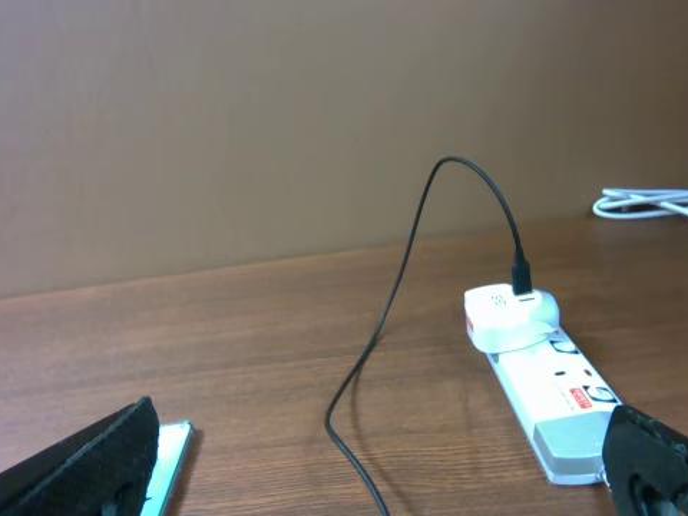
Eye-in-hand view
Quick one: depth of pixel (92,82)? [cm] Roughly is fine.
56 centimeters.
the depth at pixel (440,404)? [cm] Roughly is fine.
35 centimeters.
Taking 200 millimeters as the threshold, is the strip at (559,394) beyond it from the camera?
Yes.
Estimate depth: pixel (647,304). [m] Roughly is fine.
0.41 meters.
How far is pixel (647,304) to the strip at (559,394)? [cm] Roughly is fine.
18 centimeters.
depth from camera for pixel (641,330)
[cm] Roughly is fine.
38 centimeters.
